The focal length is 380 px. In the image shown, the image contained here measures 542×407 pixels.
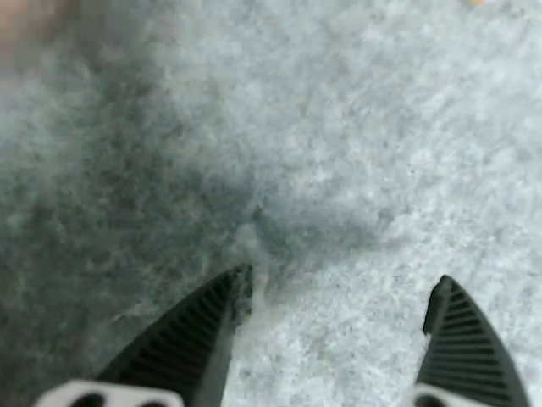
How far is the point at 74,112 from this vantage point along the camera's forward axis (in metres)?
0.137

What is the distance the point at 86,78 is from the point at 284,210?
0.087m

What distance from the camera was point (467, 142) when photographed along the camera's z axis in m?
0.162

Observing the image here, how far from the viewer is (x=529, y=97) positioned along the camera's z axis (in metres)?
0.170

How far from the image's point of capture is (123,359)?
8.1 centimetres

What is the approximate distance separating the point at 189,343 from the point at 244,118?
8.7 cm

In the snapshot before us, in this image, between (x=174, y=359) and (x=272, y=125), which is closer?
(x=174, y=359)

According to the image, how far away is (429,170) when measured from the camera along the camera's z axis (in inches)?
6.20

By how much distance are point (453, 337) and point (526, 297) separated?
0.282 ft

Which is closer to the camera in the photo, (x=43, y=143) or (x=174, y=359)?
(x=174, y=359)

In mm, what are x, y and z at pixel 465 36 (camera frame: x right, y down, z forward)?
(81, -73, 169)

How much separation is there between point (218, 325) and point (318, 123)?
88 mm

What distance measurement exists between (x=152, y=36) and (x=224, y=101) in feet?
0.118

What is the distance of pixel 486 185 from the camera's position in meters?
0.161

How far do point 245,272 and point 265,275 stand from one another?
2.5 cm

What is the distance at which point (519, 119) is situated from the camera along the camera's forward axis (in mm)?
168

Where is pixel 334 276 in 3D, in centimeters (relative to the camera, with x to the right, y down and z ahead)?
(2.0, 2.8, 14.5)

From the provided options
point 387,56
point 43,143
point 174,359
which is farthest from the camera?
point 387,56

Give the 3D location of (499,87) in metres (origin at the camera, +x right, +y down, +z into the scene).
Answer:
(0.096, -0.051, 0.168)

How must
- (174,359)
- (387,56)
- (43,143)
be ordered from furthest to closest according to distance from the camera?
(387,56) > (43,143) > (174,359)

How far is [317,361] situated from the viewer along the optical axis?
5.51 inches

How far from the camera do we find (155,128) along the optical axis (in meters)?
0.141

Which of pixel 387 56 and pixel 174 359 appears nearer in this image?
pixel 174 359
